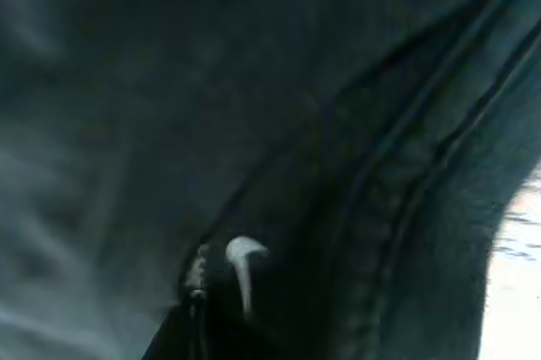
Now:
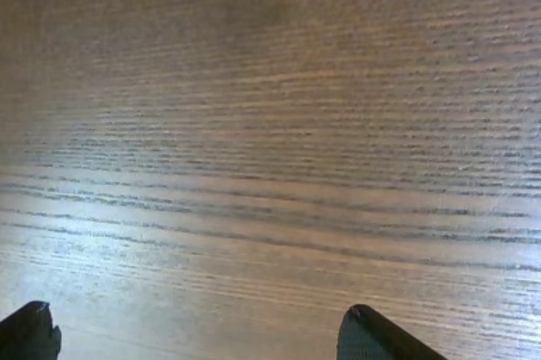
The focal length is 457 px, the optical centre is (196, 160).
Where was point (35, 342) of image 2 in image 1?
on the gripper
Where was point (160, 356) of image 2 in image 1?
hidden
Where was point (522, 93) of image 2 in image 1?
out of view
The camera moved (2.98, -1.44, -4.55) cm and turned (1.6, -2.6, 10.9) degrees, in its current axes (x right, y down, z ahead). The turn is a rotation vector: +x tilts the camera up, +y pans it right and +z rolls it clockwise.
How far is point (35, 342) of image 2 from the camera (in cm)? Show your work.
Same point in image 1: it moves with the camera, so can't triangulate
Estimated depth ≈ 8.6 cm
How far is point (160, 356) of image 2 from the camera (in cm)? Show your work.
Same point in image 1: hidden, so can't triangulate
Estimated depth ≈ 24.0 cm
